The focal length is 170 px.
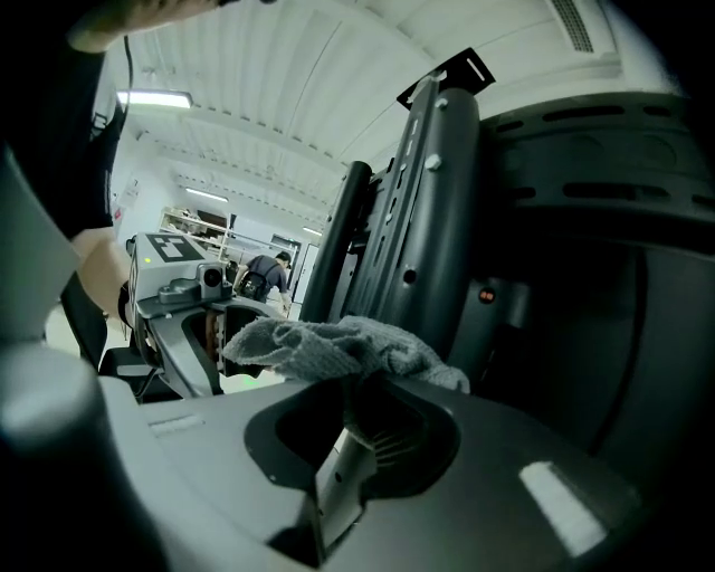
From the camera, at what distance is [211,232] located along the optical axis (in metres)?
3.63

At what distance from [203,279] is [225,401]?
140 mm

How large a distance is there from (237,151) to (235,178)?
72.7 cm

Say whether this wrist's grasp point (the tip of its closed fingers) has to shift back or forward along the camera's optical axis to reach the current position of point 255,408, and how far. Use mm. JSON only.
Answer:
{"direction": "back", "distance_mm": 58}

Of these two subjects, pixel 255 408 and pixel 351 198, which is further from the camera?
pixel 351 198

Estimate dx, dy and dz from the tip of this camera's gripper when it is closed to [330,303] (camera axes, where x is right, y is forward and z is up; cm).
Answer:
(-4.1, 18.1, 2.4)

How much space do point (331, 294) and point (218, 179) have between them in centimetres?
495.4

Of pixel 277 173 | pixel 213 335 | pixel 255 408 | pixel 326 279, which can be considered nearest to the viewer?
pixel 255 408

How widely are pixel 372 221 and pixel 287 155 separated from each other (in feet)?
9.16

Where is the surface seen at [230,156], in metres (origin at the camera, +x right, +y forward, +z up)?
(-2.270, 2.138, 2.311)

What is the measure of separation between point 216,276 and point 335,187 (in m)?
3.13

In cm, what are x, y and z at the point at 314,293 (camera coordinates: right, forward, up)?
(-7.3, 27.8, -1.2)

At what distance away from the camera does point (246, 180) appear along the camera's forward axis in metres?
2.67

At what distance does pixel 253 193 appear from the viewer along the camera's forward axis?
360.1 centimetres

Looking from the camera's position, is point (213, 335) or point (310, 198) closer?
point (213, 335)

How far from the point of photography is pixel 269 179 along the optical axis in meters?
2.83

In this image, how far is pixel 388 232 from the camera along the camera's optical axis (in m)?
0.19

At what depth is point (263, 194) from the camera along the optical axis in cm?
356.9

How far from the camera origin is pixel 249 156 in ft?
7.02

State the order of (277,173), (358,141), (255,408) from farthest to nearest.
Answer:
1. (277,173)
2. (358,141)
3. (255,408)

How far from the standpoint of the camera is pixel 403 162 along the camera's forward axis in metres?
0.22

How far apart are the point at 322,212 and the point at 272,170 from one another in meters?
1.51

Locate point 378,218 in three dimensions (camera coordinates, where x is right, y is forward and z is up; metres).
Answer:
(0.028, 0.228, 0.096)

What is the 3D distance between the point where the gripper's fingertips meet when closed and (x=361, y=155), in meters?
2.44

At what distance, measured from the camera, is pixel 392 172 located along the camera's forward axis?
0.24 m
